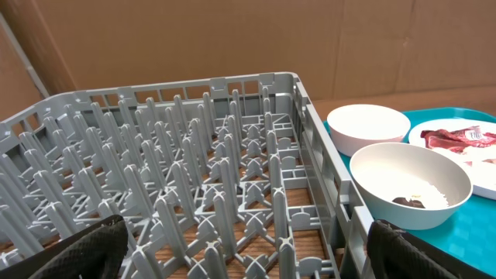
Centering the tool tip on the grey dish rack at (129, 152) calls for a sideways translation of 19 cm to the left.
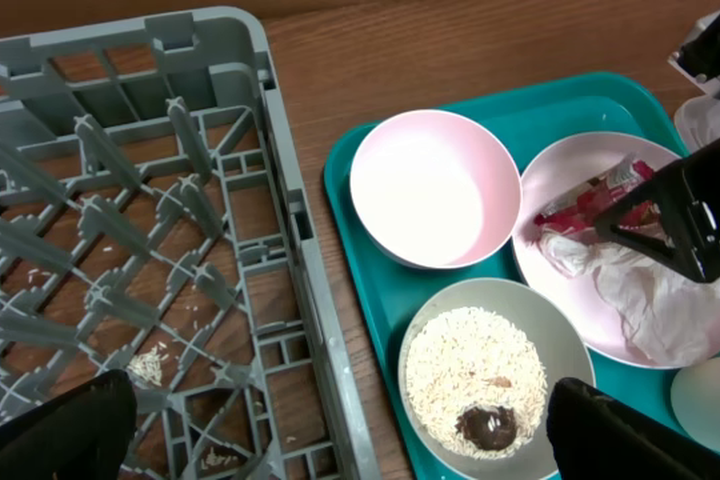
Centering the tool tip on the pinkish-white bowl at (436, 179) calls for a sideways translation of 7 cm to the right.
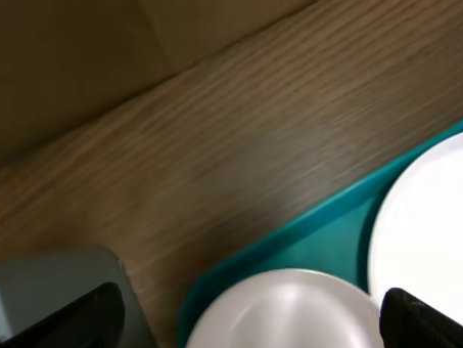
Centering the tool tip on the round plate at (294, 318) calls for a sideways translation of 2 cm to the right.
